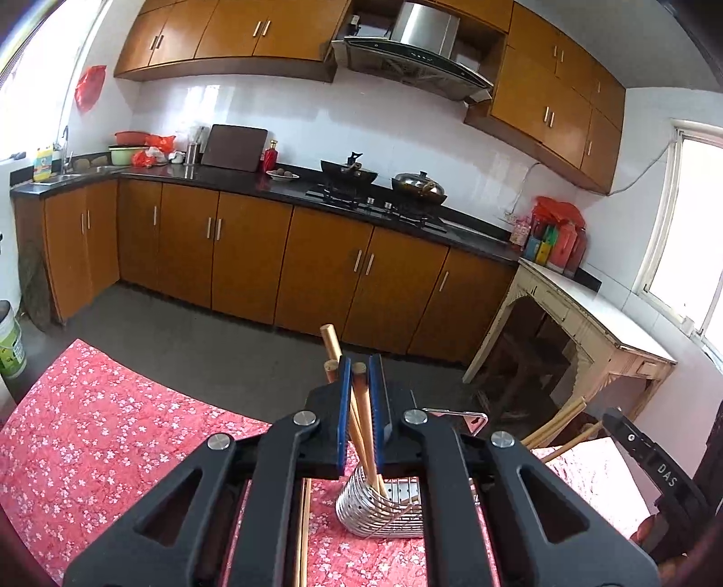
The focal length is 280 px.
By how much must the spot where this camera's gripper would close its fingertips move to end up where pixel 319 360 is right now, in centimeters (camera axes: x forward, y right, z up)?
(129.1, -21.7, -31.3)

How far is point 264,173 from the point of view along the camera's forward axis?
5.150ft

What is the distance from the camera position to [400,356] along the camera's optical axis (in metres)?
1.62

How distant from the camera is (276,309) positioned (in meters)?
1.43

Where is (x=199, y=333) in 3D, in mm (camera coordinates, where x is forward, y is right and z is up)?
(1302, -861, -210)

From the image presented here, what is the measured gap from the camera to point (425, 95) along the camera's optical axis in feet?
4.66

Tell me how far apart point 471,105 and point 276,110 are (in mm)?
1250

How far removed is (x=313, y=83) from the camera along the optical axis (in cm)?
138.2

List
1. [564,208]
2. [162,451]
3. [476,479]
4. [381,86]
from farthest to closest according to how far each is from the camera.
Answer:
[564,208], [381,86], [162,451], [476,479]

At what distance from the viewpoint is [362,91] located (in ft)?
4.64

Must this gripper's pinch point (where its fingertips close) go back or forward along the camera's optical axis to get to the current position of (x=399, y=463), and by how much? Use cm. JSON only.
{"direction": "back", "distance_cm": 6.6}

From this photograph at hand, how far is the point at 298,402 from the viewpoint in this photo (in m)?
1.13

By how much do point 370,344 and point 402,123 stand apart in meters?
1.37

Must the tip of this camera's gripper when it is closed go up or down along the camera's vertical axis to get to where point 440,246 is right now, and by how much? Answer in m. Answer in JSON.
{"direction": "up", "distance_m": 0.258}

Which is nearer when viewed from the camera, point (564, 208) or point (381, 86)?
point (381, 86)

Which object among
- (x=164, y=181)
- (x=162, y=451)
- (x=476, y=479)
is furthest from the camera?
(x=164, y=181)

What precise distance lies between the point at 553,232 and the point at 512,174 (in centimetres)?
49.7

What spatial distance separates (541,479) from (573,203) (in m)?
2.46

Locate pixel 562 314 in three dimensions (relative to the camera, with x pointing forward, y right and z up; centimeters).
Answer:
(89.1, 79.6, -8.2)

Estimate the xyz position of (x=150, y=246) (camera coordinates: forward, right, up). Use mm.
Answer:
(1245, -1202, 268)

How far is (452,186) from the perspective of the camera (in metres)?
1.68

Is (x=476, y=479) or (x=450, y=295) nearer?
(x=476, y=479)

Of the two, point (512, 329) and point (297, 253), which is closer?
point (297, 253)

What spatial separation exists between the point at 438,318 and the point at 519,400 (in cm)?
69.8

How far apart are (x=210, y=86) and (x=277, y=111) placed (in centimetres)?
60.4

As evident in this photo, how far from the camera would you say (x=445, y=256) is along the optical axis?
130.3 centimetres

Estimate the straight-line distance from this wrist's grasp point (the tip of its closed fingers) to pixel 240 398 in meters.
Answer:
1.13
